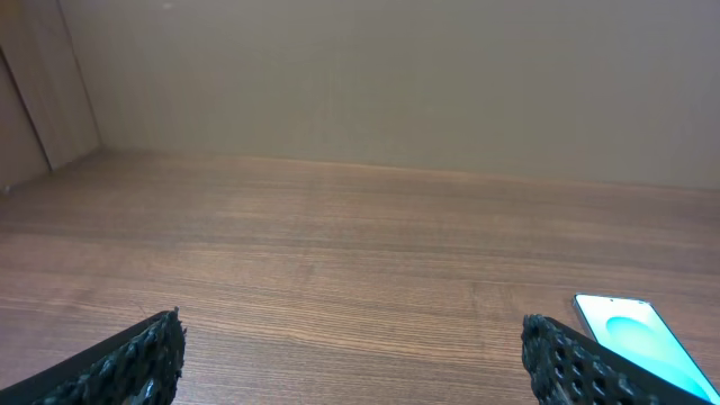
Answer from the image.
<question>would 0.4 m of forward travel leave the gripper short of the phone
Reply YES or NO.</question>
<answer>NO</answer>
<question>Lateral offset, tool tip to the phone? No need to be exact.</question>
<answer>right by 0.24 m</answer>
